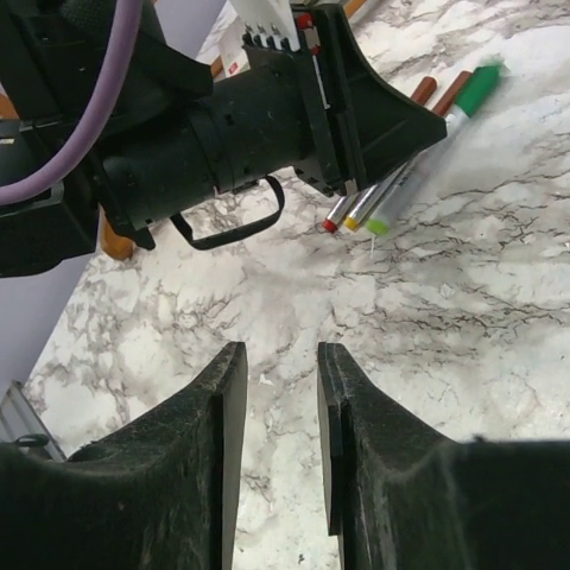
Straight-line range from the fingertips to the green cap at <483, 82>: 0.29 metres.
